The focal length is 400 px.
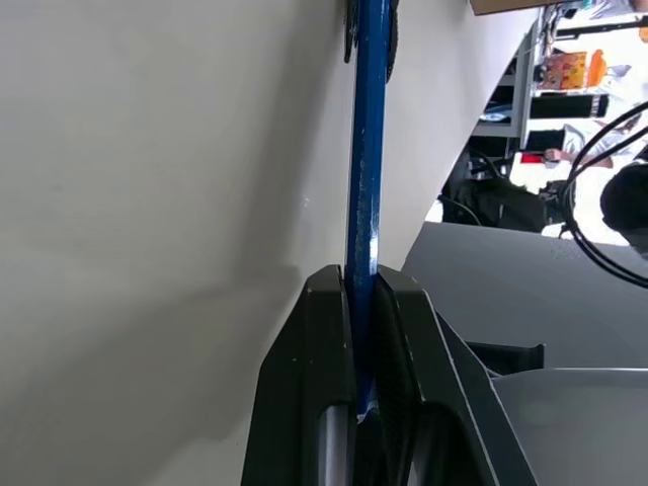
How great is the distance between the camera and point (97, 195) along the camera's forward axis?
6.3cm

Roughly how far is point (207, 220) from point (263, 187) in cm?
1.7

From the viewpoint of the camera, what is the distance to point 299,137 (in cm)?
9.9

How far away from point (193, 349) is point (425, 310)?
4.7 centimetres

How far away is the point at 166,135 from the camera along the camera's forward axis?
0.233 feet

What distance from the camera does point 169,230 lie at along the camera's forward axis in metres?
0.07

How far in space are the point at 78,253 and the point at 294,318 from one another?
0.121 ft

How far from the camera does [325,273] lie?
8.8 cm

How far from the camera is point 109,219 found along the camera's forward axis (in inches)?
2.56

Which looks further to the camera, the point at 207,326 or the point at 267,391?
the point at 207,326

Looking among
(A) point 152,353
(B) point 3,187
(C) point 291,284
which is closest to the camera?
(B) point 3,187

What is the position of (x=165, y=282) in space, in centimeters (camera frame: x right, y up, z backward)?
(-3.0, -0.7, -7.5)

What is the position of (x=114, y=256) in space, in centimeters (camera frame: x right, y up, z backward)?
(-3.5, -0.2, -6.7)

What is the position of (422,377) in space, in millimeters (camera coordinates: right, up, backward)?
(15, -20, -61)

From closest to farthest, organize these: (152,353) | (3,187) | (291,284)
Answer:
(3,187), (152,353), (291,284)

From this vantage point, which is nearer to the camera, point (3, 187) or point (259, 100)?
point (3, 187)

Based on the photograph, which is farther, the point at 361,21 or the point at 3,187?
the point at 361,21

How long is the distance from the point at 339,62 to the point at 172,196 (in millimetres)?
63

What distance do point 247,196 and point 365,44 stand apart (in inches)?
1.76

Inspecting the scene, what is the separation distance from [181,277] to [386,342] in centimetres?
4.1

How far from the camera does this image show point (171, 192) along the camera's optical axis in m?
0.07

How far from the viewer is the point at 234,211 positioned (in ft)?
0.28

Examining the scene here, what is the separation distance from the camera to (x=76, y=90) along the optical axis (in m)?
0.06
